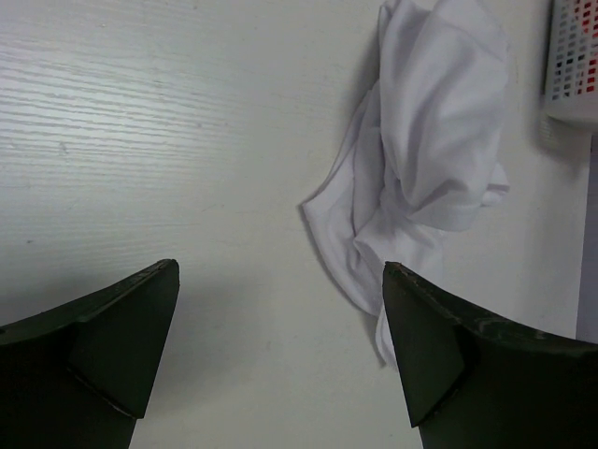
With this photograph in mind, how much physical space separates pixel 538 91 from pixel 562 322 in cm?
39.1

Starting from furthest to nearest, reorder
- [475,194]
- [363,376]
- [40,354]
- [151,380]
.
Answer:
1. [363,376]
2. [475,194]
3. [151,380]
4. [40,354]

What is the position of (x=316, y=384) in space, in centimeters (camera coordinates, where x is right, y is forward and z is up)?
(2.1, 31.5, -13.5)

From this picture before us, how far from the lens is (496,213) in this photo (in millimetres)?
460

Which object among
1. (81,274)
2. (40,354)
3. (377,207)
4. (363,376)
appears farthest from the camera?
(363,376)

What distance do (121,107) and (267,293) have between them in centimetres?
15.9

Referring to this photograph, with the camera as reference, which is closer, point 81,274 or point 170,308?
point 170,308

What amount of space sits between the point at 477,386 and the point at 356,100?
0.28 metres

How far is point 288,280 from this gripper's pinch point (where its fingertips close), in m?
0.14

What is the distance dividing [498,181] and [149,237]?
25.9 cm

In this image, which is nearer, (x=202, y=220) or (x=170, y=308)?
(x=170, y=308)

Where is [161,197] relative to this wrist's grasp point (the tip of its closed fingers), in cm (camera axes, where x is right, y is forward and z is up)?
(-7.6, 7.8, 3.6)

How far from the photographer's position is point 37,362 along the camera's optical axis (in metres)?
0.07

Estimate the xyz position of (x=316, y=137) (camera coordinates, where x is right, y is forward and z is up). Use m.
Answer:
(0.019, 0.291, 0.071)

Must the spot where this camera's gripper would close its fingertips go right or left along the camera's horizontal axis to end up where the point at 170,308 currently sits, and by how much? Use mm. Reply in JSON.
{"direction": "left", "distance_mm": 42}

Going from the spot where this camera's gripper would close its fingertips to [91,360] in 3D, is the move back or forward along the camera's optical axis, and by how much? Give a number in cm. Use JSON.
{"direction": "back", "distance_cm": 6.2}

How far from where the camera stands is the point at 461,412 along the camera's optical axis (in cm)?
8.0

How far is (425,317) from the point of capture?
10.1 centimetres

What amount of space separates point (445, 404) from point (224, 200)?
0.19m

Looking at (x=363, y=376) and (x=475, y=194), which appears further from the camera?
(x=363, y=376)

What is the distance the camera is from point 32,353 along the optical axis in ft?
0.22

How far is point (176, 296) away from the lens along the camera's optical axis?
14.8 cm

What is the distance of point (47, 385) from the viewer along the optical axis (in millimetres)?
72

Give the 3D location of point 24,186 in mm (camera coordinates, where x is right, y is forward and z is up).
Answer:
(-139, 188, 22)

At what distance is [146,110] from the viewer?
0.715 ft

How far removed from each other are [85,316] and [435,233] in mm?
301

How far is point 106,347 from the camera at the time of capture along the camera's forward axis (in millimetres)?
95
